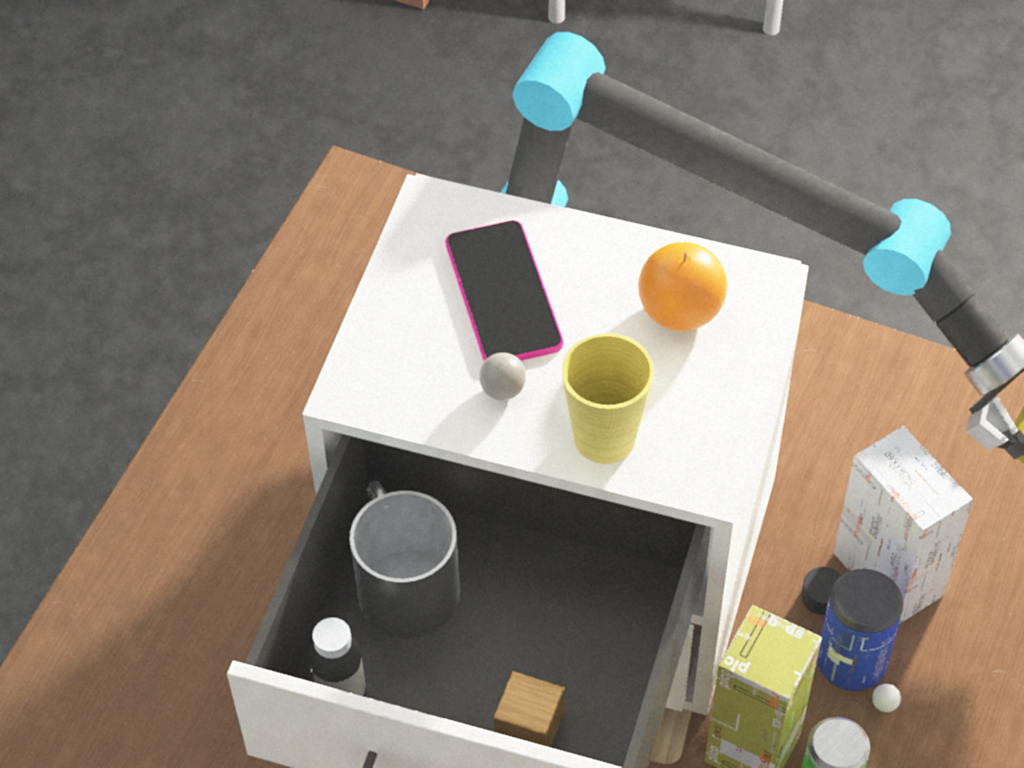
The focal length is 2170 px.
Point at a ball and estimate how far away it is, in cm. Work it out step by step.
Location: (502, 376)
Endpoints: (502, 353), (502, 400)
Apparent span = 400 - 353 = 47 px
Physical span ≈ 3.9 cm
Distance = focal length · physical span / apparent span = 2170 · 3.9 / 47 = 180.1 cm
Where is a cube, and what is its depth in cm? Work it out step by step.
Location: (530, 710)
Endpoints: (501, 701), (560, 720)
Apparent span = √((560 - 501)² + (720 - 701)²) = 62 px
Physical span ≈ 5.1 cm
Distance = focal length · physical span / apparent span = 2170 · 5.1 / 62 = 178.5 cm
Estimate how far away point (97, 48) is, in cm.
381.7
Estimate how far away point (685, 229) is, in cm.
356.4
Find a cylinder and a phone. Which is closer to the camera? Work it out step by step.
Cylinder: pixel (818, 589), depth ≈ 207.4 cm
Phone: pixel (504, 291), depth ≈ 187.2 cm
Comparison: 187.2 < 207.4
Closer to the camera: phone
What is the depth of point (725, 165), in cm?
195.7
